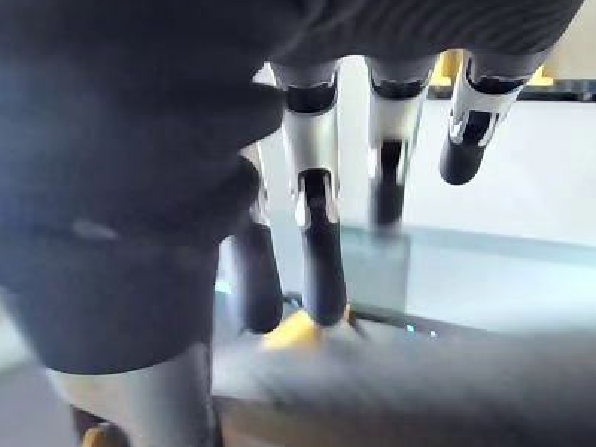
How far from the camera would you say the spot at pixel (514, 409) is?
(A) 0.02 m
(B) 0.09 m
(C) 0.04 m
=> (B)
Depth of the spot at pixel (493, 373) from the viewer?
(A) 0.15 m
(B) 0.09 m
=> (B)
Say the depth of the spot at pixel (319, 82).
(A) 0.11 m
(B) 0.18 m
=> (A)
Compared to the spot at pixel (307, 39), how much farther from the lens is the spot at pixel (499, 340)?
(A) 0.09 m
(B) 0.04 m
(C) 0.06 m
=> (B)
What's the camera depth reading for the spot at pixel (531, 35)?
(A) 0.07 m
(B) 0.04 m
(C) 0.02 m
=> (A)
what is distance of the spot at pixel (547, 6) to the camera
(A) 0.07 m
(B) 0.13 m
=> (A)
